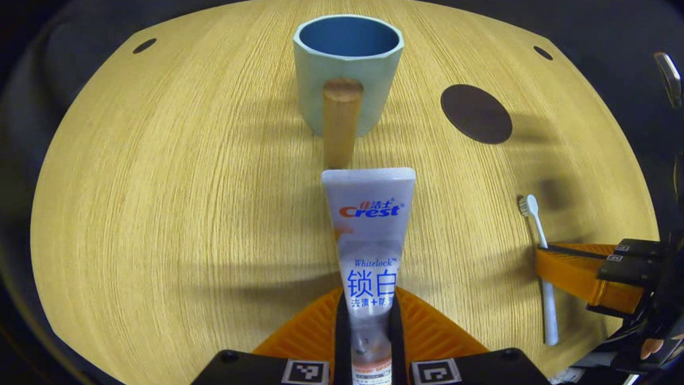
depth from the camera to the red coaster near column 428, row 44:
no red coaster in view
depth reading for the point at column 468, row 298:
16 centimeters
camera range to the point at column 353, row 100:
12 centimeters
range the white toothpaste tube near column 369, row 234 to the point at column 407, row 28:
38 centimeters
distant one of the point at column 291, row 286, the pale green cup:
the point at column 291, row 286
